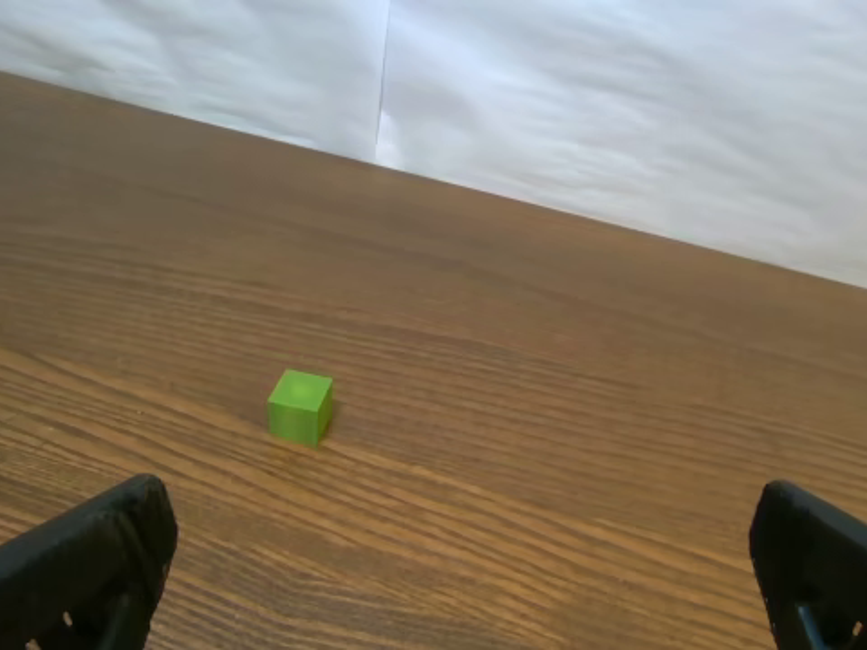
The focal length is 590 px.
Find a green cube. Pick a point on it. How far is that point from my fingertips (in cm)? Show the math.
Where the fingertips would meet: pixel (461, 512), depth: about 9.9 cm
Green cube: pixel (304, 390), depth: about 31.5 cm
Forward = object depth - fingertip depth = 31.5 - 9.9 = 21.6 cm
Right of the fingertips: about -8.3 cm
Down from the fingertips: about 0.1 cm
Total distance = sqrt(forward^2 + right^2 + down^2) = sqrt(21.6^2 + (-8.3)^2 + 0.1^2) = 23.1 cm
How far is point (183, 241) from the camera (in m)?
0.454
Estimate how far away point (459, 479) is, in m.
0.309
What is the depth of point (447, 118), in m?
0.600
